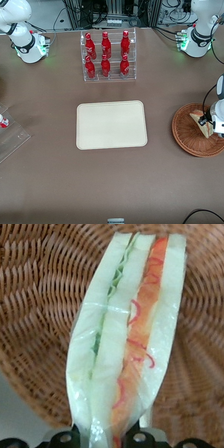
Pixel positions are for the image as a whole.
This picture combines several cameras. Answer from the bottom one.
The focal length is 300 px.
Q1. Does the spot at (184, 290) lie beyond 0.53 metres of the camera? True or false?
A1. False

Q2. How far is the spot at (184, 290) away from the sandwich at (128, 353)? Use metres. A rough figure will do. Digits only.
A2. 0.12

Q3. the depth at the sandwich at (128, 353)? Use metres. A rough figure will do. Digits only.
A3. 0.14

